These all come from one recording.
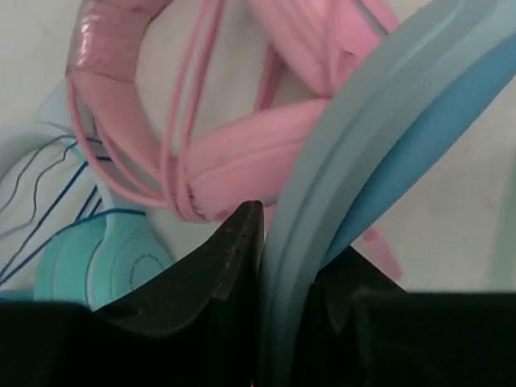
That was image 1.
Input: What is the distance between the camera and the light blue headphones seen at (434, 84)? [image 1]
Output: 7.6 centimetres from the camera.
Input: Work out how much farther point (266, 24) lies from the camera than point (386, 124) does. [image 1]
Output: The gap is 13.1 centimetres.
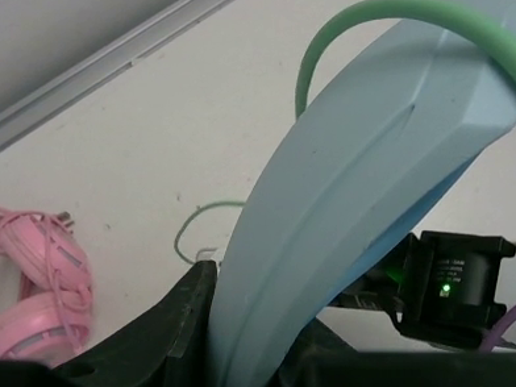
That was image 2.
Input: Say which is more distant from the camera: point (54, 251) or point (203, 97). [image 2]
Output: Point (203, 97) lies farther out.
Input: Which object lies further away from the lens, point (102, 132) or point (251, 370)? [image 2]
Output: Point (102, 132) lies farther out.
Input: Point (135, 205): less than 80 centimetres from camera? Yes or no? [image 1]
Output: Yes.
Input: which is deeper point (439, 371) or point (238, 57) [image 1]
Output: It would be point (238, 57).
